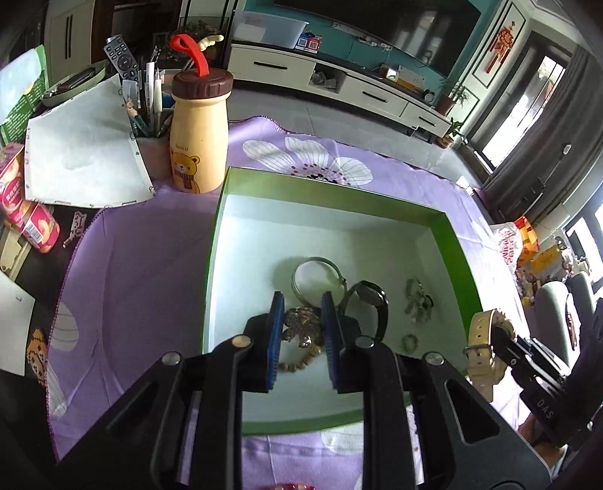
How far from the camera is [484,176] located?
1.975m

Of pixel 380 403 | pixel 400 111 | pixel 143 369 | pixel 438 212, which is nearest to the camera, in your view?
pixel 380 403

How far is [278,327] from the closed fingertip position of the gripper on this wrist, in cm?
4.2

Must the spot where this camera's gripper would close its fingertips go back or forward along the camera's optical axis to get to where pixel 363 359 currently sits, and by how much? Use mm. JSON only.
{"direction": "back", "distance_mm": 62}

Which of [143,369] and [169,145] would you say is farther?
[169,145]

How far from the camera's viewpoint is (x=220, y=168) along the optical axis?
0.837 ft

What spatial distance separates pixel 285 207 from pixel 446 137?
8.490 ft

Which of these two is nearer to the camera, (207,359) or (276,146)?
(207,359)

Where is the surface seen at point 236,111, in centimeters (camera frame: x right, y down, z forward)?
(-40.5, -79.5, 124.7)

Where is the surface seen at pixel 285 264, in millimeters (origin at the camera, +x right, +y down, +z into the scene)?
(-17, 26, 240)

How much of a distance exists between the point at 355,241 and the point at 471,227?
1.174ft

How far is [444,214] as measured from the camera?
26.8cm

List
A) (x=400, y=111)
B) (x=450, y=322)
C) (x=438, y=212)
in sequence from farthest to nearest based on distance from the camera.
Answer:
(x=400, y=111) > (x=438, y=212) > (x=450, y=322)

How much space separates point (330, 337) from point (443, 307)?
248 mm

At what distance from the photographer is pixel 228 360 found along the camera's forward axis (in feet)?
0.208

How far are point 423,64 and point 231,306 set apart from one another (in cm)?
238.2

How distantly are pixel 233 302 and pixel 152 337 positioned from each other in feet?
0.276

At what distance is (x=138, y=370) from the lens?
5.32 inches

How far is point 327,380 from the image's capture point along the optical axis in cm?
18.2

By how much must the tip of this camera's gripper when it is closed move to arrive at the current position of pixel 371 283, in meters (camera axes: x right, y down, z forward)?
(0.069, 0.009, 0.090)

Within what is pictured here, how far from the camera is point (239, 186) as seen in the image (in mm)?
214

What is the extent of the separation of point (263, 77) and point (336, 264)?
63.73 inches

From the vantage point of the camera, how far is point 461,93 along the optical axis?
1.611 meters

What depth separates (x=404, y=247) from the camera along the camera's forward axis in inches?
12.16

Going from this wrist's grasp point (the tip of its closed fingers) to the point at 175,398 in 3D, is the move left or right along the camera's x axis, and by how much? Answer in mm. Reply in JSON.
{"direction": "left", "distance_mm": 35}

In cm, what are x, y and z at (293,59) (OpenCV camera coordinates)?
(-5.8, -122.8, 124.1)

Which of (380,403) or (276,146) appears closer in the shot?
(380,403)
